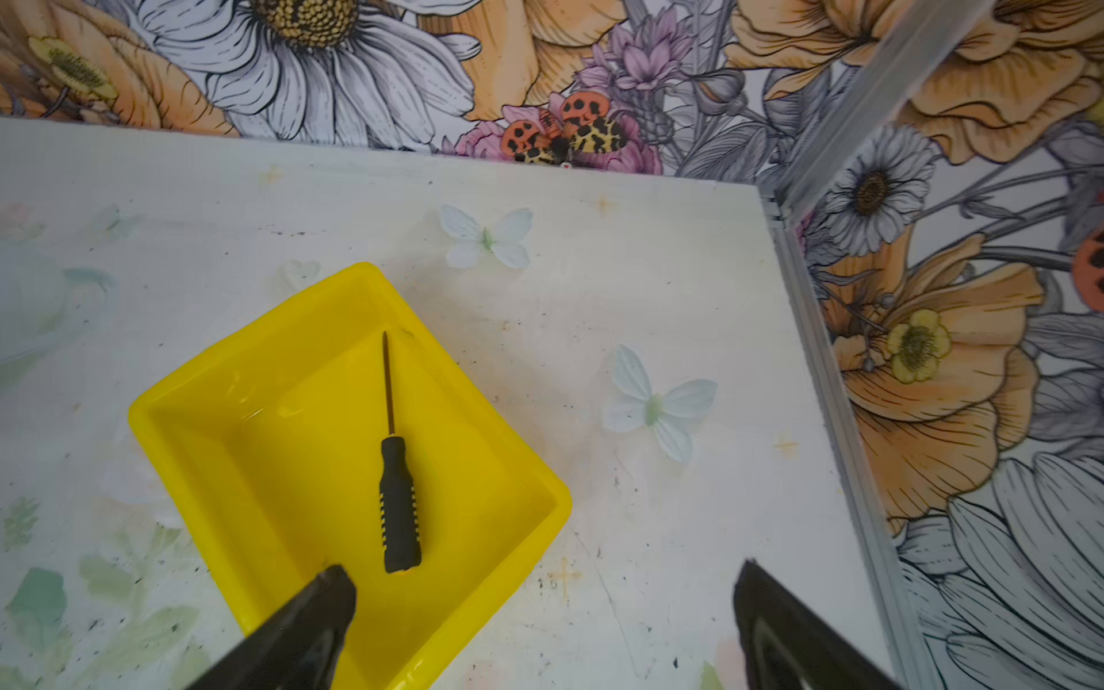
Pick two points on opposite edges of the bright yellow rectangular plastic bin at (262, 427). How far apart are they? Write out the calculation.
Physical size: about 24.8 cm
Edges: (218, 343), (472, 636)
Size in the image = sqrt((472 - 218)^2 + (636 - 343)^2) = 388 px
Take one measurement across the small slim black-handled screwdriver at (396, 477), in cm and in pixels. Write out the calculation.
Physical size: about 18.7 cm
Edges: (385, 332), (403, 569)
Size in the image = sqrt((403 - 385)^2 + (569 - 332)^2) = 238 px
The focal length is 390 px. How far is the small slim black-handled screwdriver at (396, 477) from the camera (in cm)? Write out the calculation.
Depth = focal length * physical size / size in the image = 390 * 18.7 / 238 = 30.6 cm
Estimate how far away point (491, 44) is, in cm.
38.0
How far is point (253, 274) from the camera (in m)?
0.370
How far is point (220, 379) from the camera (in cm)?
27.4
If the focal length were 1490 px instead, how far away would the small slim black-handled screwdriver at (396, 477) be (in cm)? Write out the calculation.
Depth = focal length * physical size / size in the image = 1490 * 18.7 / 238 = 117.1 cm
